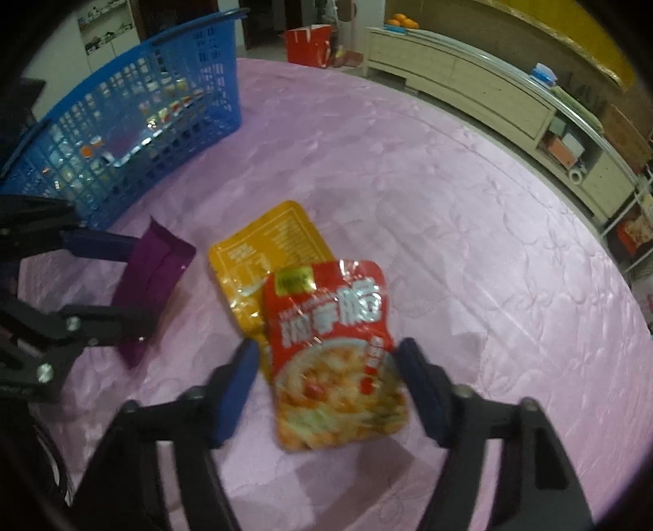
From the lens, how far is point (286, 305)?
0.367ft

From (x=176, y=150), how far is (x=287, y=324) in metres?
0.175

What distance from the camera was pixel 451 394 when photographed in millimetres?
71

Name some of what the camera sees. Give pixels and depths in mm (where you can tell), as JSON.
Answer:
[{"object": "red pouch", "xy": [335, 360], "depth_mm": 102}, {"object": "yellow pouch", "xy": [261, 245], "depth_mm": 134}, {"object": "basket", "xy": [135, 123]}, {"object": "purple packet", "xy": [151, 282], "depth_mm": 113}]

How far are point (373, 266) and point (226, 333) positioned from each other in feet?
0.268

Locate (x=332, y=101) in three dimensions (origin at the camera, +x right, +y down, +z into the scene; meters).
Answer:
(0.005, -0.188, 0.219)

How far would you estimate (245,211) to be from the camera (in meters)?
0.155

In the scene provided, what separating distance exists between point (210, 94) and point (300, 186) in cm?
11.7

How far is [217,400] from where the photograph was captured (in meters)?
0.068

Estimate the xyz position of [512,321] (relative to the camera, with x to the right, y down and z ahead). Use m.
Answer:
(0.113, 0.027, 0.120)

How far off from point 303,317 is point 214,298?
2.22 inches

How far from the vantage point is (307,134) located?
19.0 cm

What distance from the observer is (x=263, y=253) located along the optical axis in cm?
13.2

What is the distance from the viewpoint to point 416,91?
100.5cm

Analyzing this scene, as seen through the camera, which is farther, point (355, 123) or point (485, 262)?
point (355, 123)

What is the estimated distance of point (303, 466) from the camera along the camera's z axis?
94mm

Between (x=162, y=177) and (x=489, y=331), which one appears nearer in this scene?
(x=489, y=331)

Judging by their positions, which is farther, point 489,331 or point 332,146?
point 332,146
